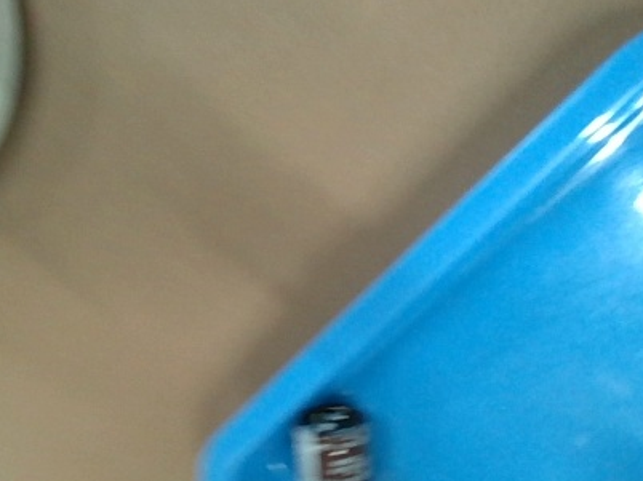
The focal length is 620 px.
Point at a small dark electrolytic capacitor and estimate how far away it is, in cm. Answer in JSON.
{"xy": [338, 467], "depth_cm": 25.3}
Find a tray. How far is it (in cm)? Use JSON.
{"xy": [589, 397], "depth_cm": 23.9}
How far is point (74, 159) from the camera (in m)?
0.266
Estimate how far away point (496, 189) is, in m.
0.203
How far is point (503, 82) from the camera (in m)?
0.216
